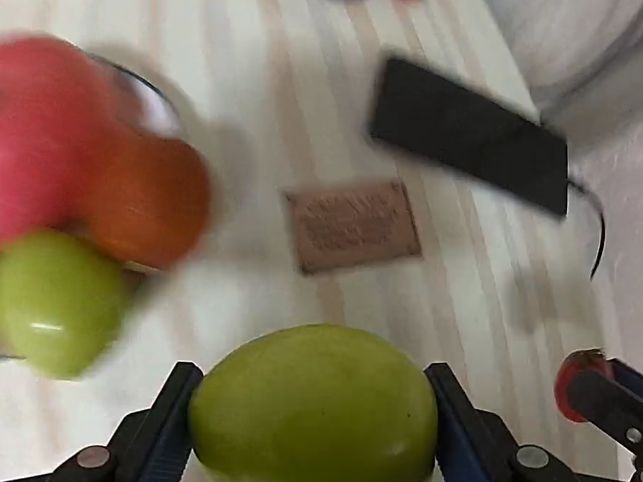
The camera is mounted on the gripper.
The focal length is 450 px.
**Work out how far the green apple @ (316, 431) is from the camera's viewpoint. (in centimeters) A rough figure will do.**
About 8 cm from the camera.

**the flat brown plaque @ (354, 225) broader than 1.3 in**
Yes.

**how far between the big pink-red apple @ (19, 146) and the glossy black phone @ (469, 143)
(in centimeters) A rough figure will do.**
approx 25 cm

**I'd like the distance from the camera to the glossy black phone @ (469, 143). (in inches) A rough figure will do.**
Around 11 in.

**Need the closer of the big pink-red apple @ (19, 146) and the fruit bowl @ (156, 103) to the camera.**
The big pink-red apple is closer.

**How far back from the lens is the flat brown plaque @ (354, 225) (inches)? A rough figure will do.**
About 10 in.

